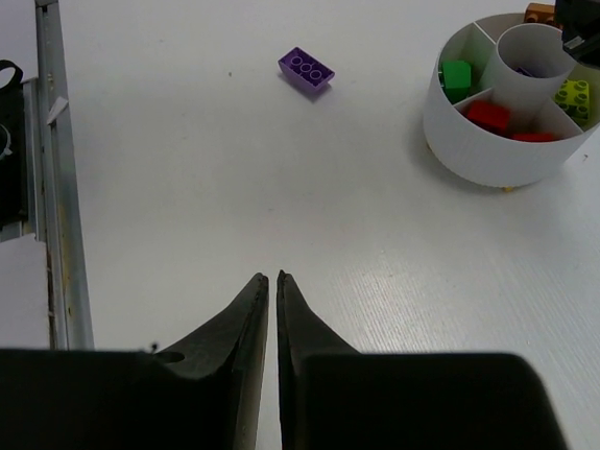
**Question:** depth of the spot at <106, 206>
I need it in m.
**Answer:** 0.449 metres from the camera.

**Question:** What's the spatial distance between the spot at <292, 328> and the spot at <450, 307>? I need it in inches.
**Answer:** roughly 12.5 inches

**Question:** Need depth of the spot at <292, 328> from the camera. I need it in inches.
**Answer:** That's 3.7 inches.

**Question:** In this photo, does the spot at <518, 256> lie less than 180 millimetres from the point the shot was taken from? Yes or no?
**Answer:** No

